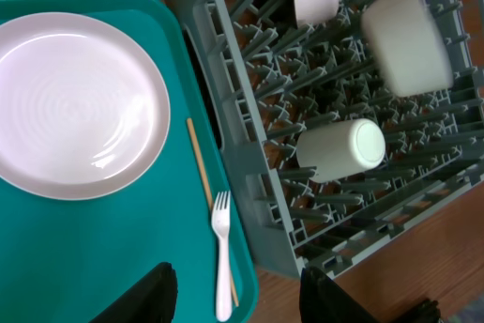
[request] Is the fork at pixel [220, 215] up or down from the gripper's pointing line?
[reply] down
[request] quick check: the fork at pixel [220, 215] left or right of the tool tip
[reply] left
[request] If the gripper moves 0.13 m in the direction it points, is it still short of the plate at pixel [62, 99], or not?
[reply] Yes
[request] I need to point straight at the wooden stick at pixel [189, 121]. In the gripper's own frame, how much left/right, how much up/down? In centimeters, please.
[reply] left: 6.0, down: 3.8
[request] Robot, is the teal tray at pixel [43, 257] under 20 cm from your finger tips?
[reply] No
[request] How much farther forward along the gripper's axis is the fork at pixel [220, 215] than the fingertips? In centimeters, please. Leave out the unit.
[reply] 23.2
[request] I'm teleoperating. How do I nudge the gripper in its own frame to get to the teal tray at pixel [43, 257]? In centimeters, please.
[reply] left: 19.3, down: 13.8, forward: 15.9
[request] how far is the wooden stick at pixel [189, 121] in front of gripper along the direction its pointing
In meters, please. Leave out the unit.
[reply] 0.283
